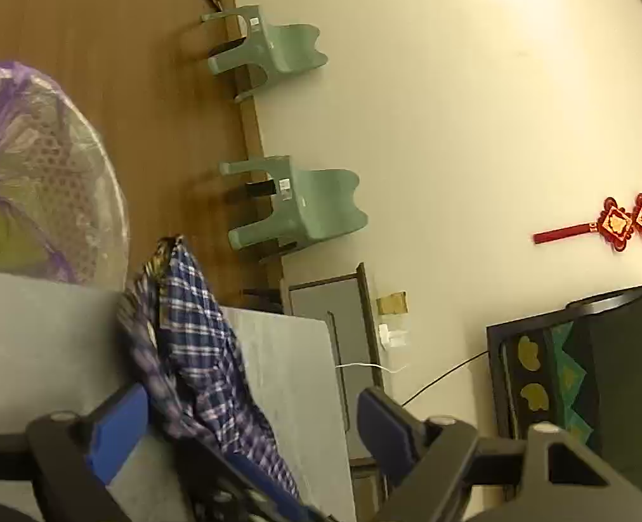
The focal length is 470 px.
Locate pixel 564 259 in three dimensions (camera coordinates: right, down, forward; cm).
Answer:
(98.1, -1.7, 172.7)

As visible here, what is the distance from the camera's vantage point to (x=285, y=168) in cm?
162.0

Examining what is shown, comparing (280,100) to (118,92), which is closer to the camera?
(118,92)

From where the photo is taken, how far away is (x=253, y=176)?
1915 millimetres

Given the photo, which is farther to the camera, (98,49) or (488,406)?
(488,406)

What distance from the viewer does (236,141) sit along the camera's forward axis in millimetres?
1936

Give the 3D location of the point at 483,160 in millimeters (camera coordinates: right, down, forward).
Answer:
(671, -410, 1842)

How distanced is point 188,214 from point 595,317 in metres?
1.504

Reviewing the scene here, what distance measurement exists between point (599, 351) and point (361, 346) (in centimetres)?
94.2

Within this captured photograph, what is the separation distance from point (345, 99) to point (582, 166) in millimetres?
1060

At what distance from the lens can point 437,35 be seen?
1.955 metres

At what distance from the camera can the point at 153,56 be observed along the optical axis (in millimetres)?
1387

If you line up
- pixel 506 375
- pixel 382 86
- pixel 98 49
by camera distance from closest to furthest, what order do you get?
pixel 98 49 < pixel 506 375 < pixel 382 86

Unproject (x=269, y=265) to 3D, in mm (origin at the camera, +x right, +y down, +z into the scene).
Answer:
(-195, 17, 1797)

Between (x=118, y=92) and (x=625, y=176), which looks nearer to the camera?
(x=118, y=92)

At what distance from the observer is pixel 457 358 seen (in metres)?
1.748

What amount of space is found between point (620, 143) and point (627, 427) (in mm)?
1163

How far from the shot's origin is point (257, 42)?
1822 millimetres

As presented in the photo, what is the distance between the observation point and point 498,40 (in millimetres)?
1901

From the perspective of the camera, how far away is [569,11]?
185.1 cm

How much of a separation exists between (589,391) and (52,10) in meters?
2.098

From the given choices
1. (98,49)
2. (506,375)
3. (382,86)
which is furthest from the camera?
(382,86)

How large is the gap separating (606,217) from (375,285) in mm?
1032
